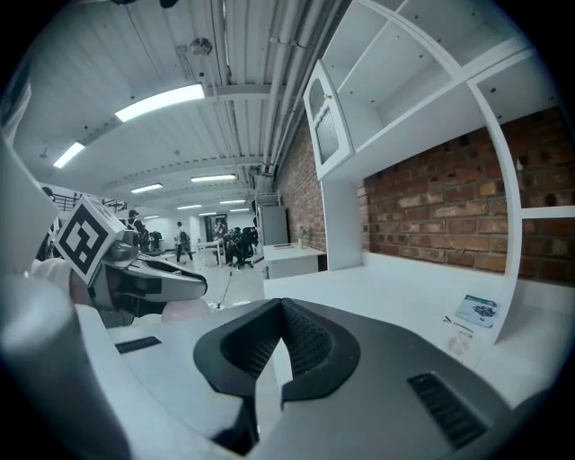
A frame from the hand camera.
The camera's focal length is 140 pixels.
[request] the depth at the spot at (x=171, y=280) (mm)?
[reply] 122
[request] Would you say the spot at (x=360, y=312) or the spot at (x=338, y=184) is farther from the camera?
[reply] spot at (x=338, y=184)
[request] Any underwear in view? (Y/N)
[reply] N
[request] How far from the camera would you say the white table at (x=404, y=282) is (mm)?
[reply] 429
